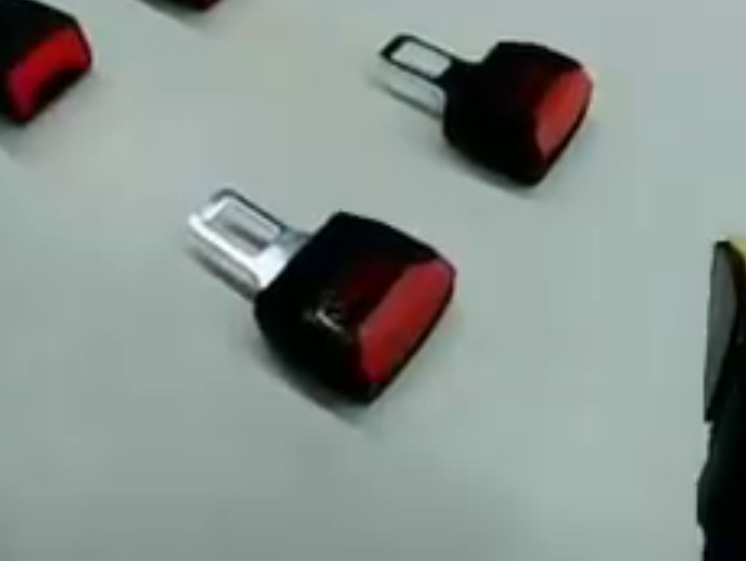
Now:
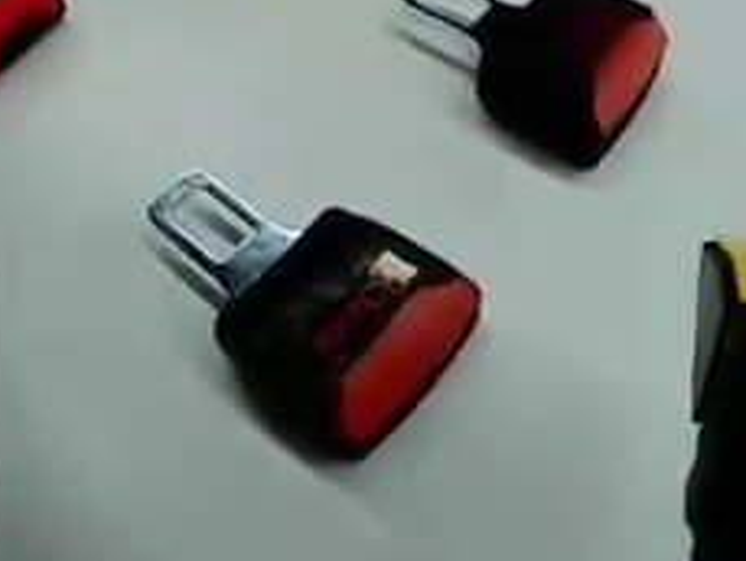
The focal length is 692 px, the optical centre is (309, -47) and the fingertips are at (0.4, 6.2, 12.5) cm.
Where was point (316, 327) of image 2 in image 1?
[336, 294]
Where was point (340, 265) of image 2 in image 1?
[349, 254]
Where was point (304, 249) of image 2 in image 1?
[319, 244]
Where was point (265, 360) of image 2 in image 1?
[292, 330]
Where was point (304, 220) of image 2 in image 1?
[318, 221]
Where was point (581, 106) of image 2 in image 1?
[526, 139]
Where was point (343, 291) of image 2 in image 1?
[355, 267]
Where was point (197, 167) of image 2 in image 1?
[226, 184]
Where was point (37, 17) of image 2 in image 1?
[69, 68]
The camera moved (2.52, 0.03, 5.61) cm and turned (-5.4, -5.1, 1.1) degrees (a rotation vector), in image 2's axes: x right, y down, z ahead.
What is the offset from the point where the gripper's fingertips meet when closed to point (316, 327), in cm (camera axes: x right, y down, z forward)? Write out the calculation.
Same point in image 1: (336, 294)
Lens distortion: large, but it has little effect on this depth
With the camera's turn undone = (336, 294) rotated by (5.4, 5.1, -1.1) degrees = (401, 217)
Shift in y = 217 - 327 = -110 px
Pixels from centre = 217 - (-47) = 264 px
Depth = (focal length * move down - pixels from centre * move ahead) / shift = (692 * 0.03 - 264 * 5.61) / (-110) = (20.76 - 1481.04) / (-110) = -1460.28 / (-110) = 13.3 cm
Right of the camera ~ 0.2 cm
Down from the camera ~ 8.0 cm
Offset = (right, down, depth) - fingertips = (0.2, 8.0, 13.3) - (0.4, 6.2, 12.5) = (-0.2, 1.8, 0.8) cm
If I closed now, would that point be between the fingertips? no
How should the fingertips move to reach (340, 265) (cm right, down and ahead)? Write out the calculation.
Same point in image 1: (349, 254)
Lens distortion: large, but it has little effect on this depth
With the camera's turn undone = (349, 254) rotated by (5.4, 5.1, -1.1) degrees = (414, 180)
Shift in y = 180 - 265 = -85 px
Pixels from centre = 180 - (-47) = 227 px
Depth = (focal length * move down - pixels from centre * move ahead) / shift = (692 * 0.03 - 227 * 5.61) / (-85) = (20.76 - 1273.47) / (-85) = -1252.71 / (-85) = 14.7 cm
Right of the camera ~ 0.7 cm
Down from the camera ~ 7.2 cm
Offset = (right, down, depth) - fingertips = (0.7, 7.2, 14.7) - (0.4, 6.2, 12.5) = (0.3, 1.0, 2.2) cm
If I closed now, would that point be between the fingertips? no
